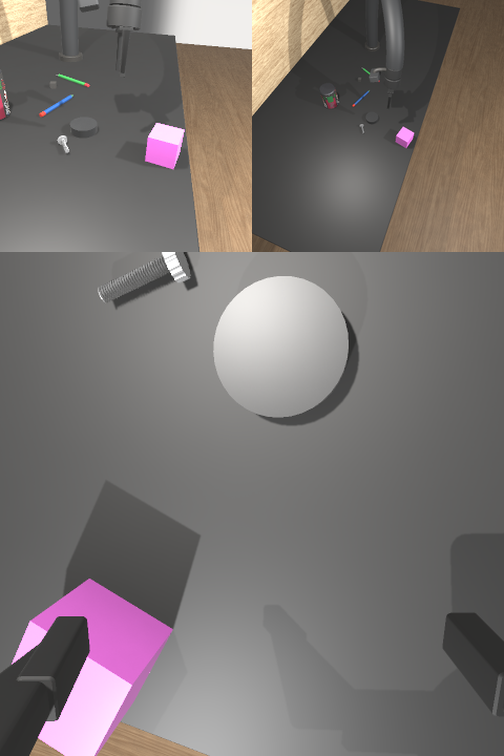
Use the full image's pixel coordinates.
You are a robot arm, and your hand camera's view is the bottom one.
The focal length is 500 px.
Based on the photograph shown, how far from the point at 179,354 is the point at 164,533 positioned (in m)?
0.092

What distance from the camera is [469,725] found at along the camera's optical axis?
0.256 m

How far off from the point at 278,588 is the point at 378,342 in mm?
128

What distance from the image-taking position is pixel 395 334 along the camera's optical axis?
224 millimetres

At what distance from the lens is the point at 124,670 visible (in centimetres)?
22.8

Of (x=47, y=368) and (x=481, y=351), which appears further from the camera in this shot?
(x=47, y=368)

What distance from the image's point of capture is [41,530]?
0.913 feet

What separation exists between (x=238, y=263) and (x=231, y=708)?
0.231m

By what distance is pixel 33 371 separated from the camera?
0.259 meters

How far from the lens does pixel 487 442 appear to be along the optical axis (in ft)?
0.743

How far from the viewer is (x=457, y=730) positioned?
258 mm

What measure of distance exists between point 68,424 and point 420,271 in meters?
0.184

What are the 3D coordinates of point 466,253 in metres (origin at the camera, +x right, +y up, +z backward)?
(0.089, 0.104, -0.213)

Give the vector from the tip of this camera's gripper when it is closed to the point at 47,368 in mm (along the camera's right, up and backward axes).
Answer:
(-111, 103, -134)

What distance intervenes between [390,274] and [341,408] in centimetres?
6.0

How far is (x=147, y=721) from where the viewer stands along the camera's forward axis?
0.292 metres

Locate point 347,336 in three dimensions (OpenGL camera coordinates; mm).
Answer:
(39, 70, -210)

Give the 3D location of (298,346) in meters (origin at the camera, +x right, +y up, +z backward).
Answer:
(0.019, 0.067, -0.215)

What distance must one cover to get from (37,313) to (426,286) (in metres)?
0.187

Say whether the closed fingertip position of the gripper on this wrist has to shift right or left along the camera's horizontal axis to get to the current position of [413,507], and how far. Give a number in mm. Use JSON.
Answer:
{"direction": "right", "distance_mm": 72}

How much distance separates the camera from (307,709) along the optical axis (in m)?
0.271

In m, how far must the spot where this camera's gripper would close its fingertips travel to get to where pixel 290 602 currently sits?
0.139
